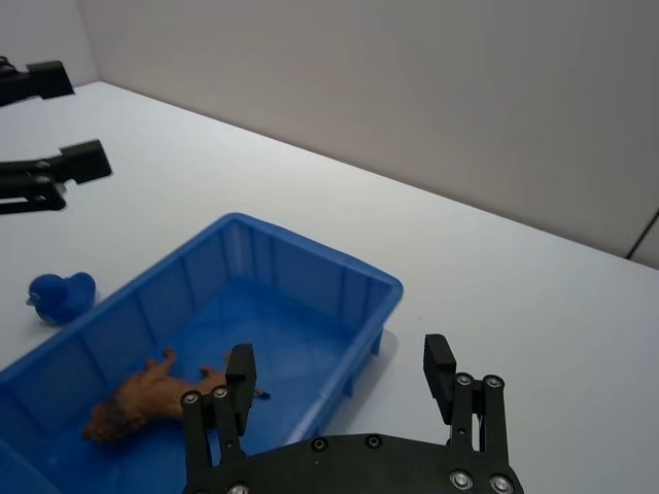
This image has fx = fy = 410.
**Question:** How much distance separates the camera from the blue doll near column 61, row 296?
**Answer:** Around 34.6cm.

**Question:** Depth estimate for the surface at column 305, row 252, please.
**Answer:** Around 34.7cm.

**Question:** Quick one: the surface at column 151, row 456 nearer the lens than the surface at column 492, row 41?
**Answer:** Yes.

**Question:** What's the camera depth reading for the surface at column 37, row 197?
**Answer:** Around 18.3cm.

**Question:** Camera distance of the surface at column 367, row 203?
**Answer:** Around 53.2cm.

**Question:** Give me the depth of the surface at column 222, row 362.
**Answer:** Around 33.4cm.

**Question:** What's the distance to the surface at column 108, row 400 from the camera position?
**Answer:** Around 27.5cm.

